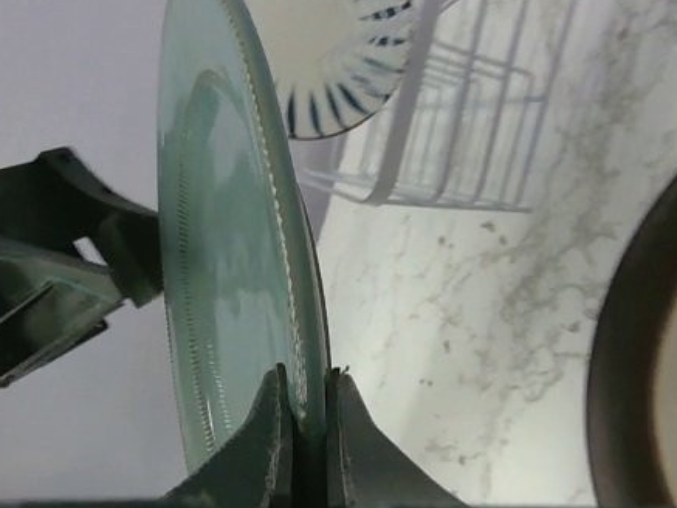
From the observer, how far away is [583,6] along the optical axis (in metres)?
0.37

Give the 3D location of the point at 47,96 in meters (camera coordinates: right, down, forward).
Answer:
(-0.325, -0.175, 0.679)

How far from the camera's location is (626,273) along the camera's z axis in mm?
260

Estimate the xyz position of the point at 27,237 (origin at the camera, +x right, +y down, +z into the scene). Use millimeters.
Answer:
(-160, -8, 308)

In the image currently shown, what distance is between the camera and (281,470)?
0.09 meters

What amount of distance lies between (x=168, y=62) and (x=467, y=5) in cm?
35.5

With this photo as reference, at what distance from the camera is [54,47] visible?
666 millimetres

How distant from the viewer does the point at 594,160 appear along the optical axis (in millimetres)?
339

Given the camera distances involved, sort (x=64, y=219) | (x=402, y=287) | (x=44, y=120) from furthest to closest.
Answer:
1. (x=44, y=120)
2. (x=402, y=287)
3. (x=64, y=219)

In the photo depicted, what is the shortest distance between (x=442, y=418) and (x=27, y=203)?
0.989 ft

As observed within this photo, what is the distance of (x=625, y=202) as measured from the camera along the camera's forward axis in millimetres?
312

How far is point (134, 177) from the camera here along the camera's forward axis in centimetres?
73.2

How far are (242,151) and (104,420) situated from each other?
0.74 meters

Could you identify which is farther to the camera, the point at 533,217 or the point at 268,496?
the point at 533,217

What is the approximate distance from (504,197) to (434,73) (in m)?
0.18

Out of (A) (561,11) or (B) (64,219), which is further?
(A) (561,11)

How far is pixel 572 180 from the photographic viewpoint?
1.154 feet

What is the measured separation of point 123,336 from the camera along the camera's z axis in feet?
2.61

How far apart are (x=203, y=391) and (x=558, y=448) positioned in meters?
0.19

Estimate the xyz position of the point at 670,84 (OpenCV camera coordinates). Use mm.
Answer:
(159, -81, 300)

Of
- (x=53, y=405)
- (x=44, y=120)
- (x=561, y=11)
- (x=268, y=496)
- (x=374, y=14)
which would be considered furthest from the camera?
(x=53, y=405)

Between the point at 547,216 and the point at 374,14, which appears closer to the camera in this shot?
the point at 547,216

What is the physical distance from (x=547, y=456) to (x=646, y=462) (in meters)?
0.09
